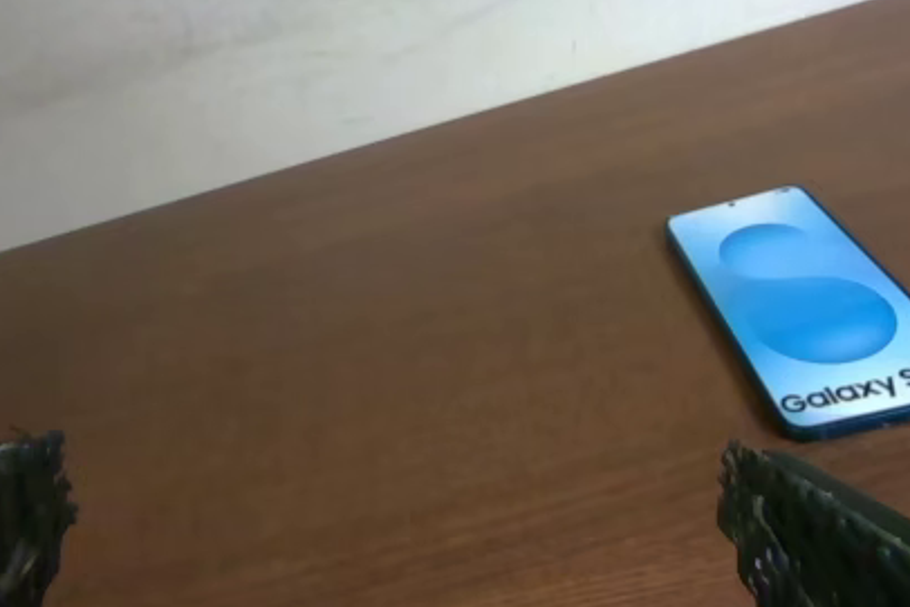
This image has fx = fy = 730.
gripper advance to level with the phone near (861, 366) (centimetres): 16.1
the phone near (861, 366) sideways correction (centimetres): 17.8 right
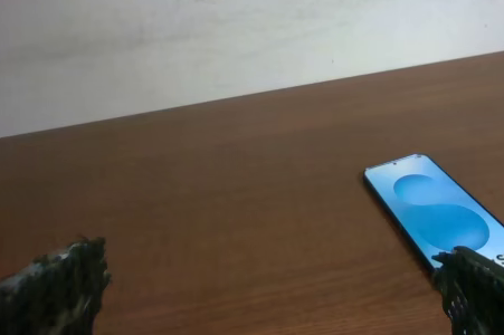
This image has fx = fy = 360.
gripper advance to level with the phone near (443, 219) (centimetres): 18.0
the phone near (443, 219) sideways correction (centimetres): 14.3 right
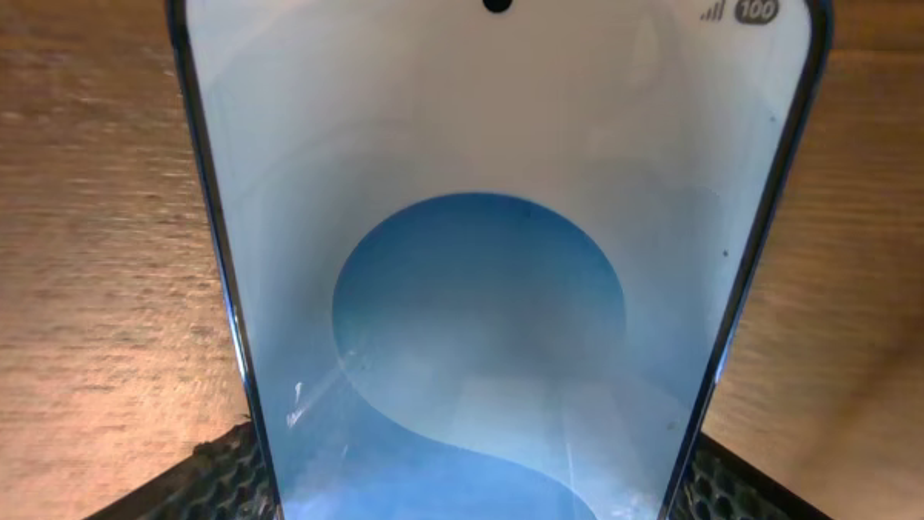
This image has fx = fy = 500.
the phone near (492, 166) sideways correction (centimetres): 0.2 right
